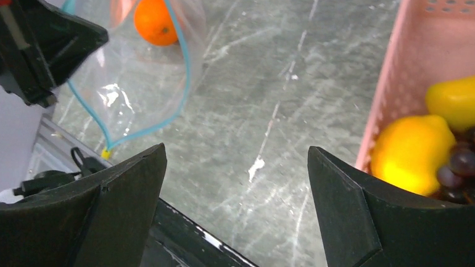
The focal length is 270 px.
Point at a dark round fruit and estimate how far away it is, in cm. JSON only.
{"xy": [464, 160], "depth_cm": 19.8}
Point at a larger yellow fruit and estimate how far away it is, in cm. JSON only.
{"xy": [416, 142], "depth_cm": 23.5}
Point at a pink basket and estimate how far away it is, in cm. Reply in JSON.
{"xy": [446, 41], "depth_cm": 28.0}
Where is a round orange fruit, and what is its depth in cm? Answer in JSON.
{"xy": [152, 20], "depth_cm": 39.5}
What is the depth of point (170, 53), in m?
0.46
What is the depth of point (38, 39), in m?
0.20
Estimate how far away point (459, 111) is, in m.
0.24
